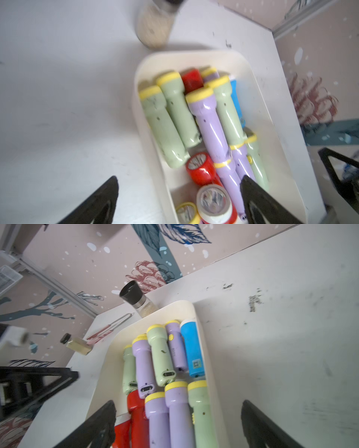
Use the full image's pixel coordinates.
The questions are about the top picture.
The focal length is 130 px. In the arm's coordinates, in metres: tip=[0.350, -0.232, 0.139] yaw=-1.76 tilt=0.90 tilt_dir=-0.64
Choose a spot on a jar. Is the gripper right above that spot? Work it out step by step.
Jar: pixel (153, 29)
Going straight down, the gripper lands at: (141, 166)
Gap right in the image ≈ -0.009 m, ignoring height (the point only appears right of the landing spot because of the viewpoint)
Gap up in the image ≈ 0.206 m
Image right, in the arm's axes = (cos(yaw), sin(yaw)) = (cos(-1.76), sin(-1.76)) = (-0.188, -0.982)
Image up, in the arm's axes = (-sin(yaw), cos(yaw)) = (0.982, -0.188)
Move = gap right * image right + gap up * image up = -0.009 * (-0.188, -0.982) + 0.206 * (0.982, -0.188) = (0.204, -0.030) m
Target = tip + move = (0.350, -0.232) + (0.204, -0.030) = (0.554, -0.262) m
Length of the move = sqrt(0.204^2 + (-0.030)^2) = 0.206 m
Lined up (within 0.02 m)? 0.206 >= 0.02, so no
